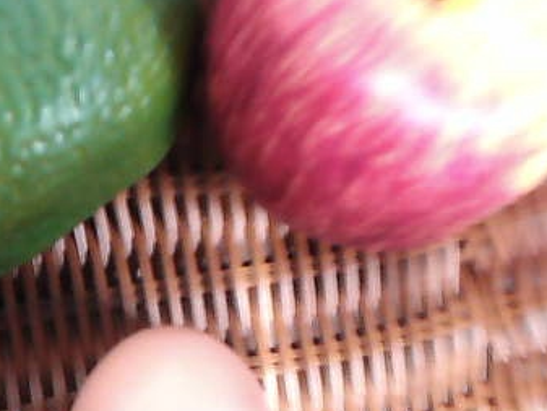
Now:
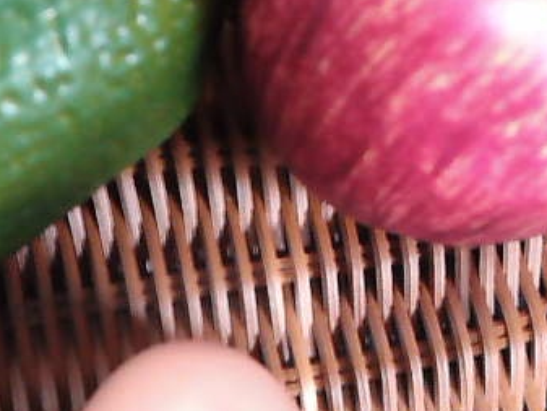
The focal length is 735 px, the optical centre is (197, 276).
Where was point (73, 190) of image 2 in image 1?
[82, 207]
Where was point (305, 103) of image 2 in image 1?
[250, 142]
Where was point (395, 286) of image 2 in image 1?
[338, 290]
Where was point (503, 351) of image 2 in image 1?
[428, 343]
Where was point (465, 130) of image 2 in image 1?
[357, 160]
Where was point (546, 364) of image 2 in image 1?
[464, 354]
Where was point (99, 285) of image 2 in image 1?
[99, 288]
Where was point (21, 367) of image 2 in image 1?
[36, 355]
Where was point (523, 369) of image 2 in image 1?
[445, 358]
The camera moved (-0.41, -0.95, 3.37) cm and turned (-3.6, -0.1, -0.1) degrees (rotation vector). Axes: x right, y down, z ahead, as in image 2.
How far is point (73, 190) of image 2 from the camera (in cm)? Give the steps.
Match in image 1: (82, 207)
Lens distortion: small
Without the rotation = (82, 207) rotated by (3.6, 0.1, 0.1) degrees = (83, 160)
Disparity in y = 160 - 190 = -30 px
Pixels from centre = 160 - 276 = -116 px
Depth = (focal length * move down - pixels from centre * move ahead) / disparity = (735 * (-0.95) - (-116) * 3.37) / (-30) = (-698.25 - (-390.92)) / (-30) = -307.33 / (-30) = 10.2 cm
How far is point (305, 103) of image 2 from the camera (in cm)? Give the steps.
Match in image 1: (250, 142)
Lens distortion: small
Without the rotation = (250, 142) rotated by (3.6, 0.1, 0.1) degrees = (252, 94)
Disparity in x = 252 - 305 = -53 px
Pixels from centre = 252 - 197 = 55 px
Depth = (focal length * move right - pixels from centre * move ahead) / disparity = (735 * (-0.41) - 55 * 3.37) / (-53) = (-301.35 - 185.35) / (-53) = -486.7 / (-53) = 9.2 cm
